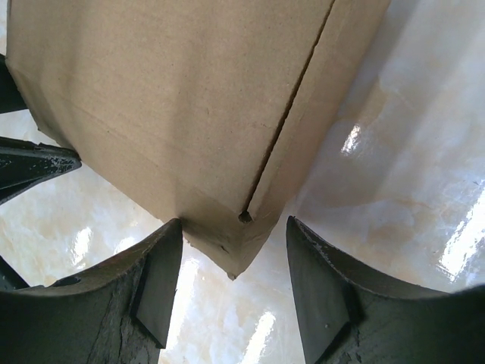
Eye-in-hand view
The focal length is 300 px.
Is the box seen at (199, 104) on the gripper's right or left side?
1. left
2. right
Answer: 1
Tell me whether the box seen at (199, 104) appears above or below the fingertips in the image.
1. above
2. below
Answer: 1
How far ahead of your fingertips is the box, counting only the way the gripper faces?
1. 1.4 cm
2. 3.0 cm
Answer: 1
